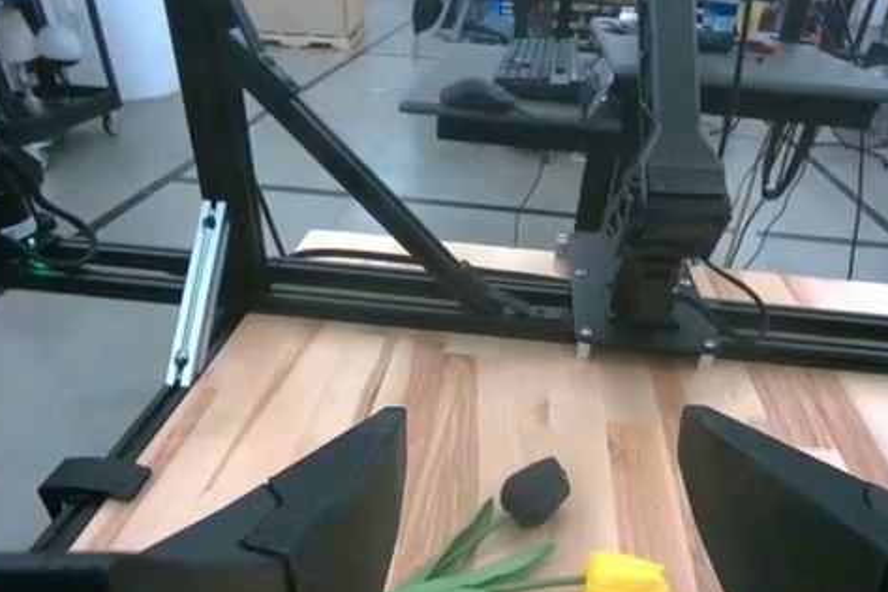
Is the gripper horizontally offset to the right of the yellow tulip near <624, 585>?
no
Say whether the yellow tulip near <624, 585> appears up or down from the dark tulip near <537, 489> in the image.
down
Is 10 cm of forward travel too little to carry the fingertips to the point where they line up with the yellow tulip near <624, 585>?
yes
